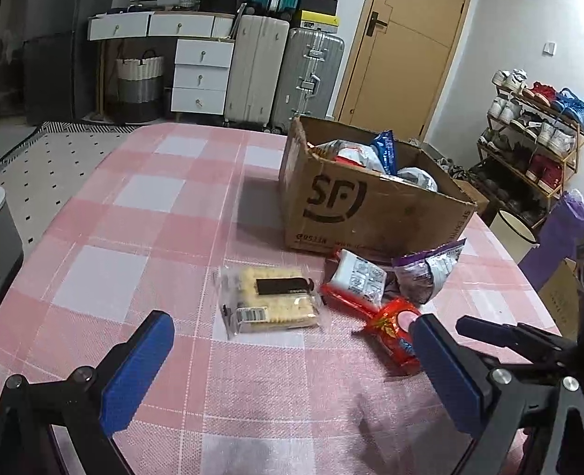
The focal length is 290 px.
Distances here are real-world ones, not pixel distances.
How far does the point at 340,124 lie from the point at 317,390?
388 mm

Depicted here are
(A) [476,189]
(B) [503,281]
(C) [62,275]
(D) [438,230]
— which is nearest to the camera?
(C) [62,275]

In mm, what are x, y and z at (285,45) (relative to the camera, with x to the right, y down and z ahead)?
(-45, -1405, 1763)

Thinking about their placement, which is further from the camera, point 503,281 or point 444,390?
point 503,281

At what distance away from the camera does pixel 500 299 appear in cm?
40.3

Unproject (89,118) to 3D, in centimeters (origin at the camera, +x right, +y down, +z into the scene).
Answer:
(-168.8, -98.4, 179.2)

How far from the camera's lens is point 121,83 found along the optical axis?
1.67 m

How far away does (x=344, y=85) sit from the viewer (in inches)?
96.43

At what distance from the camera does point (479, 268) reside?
0.46 meters

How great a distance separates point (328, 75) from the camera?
190.3 centimetres

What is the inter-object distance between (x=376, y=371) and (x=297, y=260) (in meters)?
0.17

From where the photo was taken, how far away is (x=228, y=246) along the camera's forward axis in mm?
360

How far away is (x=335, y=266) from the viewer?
1.223ft

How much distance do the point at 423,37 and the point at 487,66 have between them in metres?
0.71

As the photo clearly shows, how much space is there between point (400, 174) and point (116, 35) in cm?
217.4

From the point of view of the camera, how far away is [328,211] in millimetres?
331

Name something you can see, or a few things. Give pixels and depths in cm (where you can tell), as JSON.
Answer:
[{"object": "bin", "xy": [515, 228]}, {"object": "red cookie pack", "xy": [394, 335], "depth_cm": 27.1}, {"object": "red-and-white packet", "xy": [354, 284], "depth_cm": 31.0}, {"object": "cracker pack", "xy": [273, 298], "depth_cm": 28.6}, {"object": "table", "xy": [138, 228], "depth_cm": 34.2}, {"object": "shoe rack", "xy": [533, 135]}]

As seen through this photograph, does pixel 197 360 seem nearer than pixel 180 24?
Yes
